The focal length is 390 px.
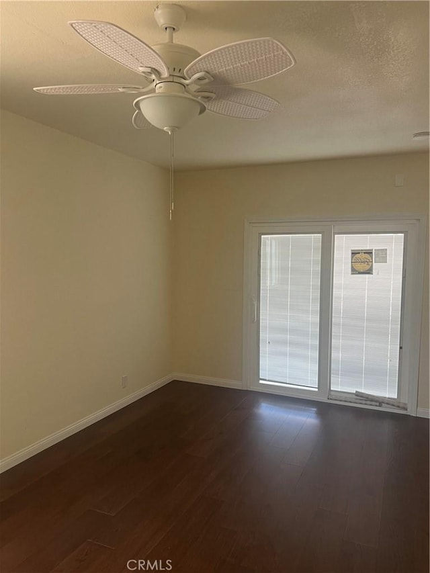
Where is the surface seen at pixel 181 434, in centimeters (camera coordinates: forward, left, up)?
(358, 30, -135)

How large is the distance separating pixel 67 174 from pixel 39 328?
1.32 m

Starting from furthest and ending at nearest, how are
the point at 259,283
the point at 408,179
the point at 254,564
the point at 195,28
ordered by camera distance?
the point at 259,283 > the point at 408,179 > the point at 254,564 > the point at 195,28

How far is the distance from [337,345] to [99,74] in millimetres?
3457

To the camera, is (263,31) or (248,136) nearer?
(263,31)

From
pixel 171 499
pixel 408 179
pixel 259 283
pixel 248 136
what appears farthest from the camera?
pixel 259 283

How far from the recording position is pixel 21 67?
6.98 ft

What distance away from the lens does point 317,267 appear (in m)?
4.34

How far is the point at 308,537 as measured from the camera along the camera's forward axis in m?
2.28

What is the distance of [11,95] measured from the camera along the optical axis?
2.54 m

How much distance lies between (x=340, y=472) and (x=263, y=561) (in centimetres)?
112

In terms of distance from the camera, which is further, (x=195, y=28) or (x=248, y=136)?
(x=248, y=136)

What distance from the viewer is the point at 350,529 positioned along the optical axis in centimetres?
236

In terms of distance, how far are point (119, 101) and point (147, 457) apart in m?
2.67

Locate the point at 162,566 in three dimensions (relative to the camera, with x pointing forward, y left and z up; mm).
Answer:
(2066, 275, -1480)

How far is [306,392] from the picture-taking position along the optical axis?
4.46 meters

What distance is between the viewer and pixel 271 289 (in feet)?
15.0

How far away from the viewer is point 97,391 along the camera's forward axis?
3.84 meters

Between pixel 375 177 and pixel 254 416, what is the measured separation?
2751mm

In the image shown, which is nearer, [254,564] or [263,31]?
[263,31]

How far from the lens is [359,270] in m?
4.18

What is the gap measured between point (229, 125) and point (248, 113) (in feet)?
3.88

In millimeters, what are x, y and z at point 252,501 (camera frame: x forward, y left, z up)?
(2611, -249, -1436)
